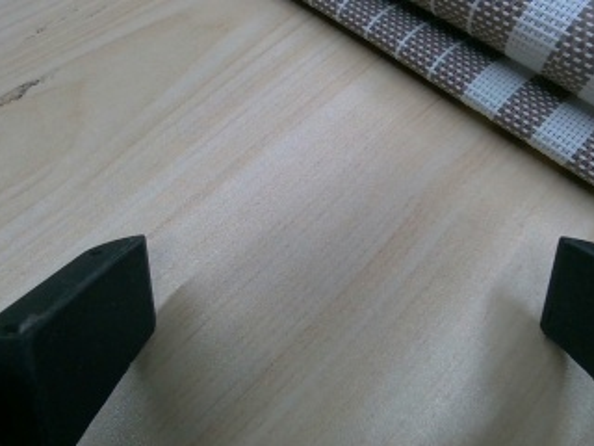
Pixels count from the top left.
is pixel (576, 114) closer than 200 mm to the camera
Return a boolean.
True
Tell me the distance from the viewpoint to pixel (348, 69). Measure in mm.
135 mm.
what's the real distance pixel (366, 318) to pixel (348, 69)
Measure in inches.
3.3 in.
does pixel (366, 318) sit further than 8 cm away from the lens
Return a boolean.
True
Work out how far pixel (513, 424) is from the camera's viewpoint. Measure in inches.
3.4 in.
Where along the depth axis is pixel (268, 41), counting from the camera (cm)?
14.2 cm.
